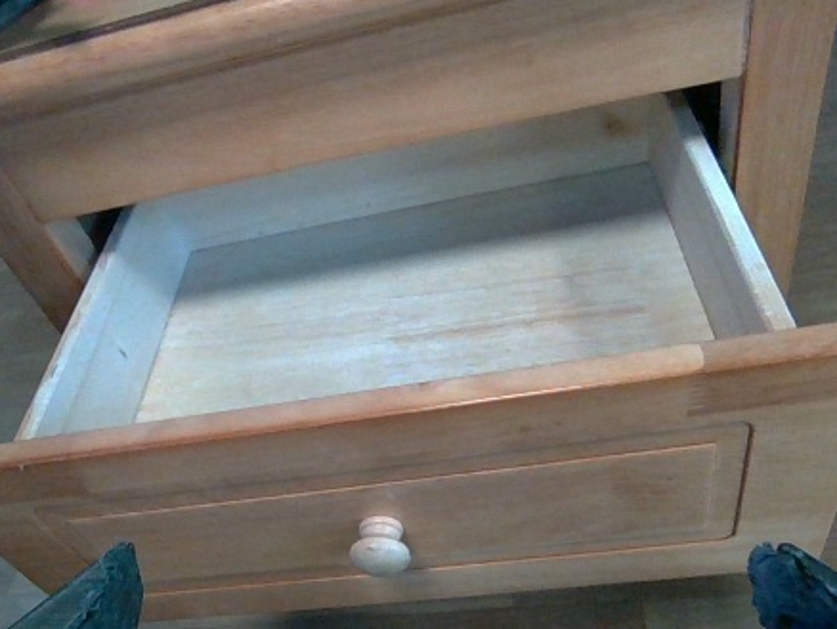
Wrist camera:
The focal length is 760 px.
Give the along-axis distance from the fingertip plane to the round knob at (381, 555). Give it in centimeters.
approx. 15.6 centimeters
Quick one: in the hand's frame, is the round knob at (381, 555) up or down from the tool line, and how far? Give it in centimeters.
down 14.0 centimeters
